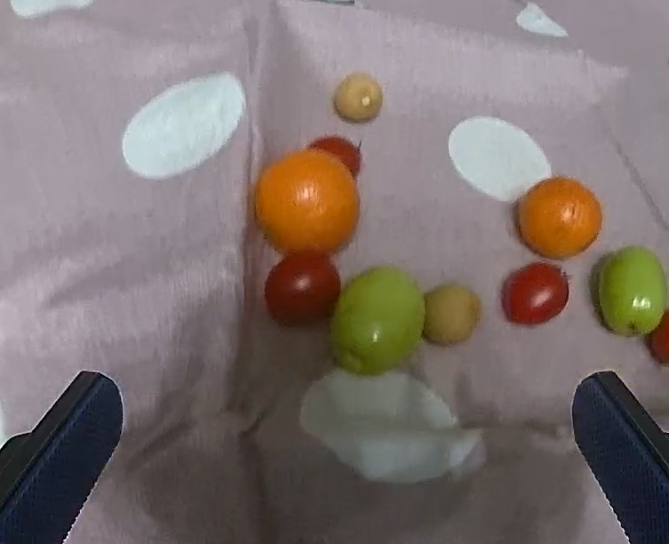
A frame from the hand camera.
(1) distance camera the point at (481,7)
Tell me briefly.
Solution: It's 42.5 cm away.
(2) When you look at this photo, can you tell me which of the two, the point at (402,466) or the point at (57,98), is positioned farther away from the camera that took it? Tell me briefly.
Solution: I think the point at (57,98).
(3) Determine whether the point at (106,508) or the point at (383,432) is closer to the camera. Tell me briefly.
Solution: The point at (106,508) is closest.
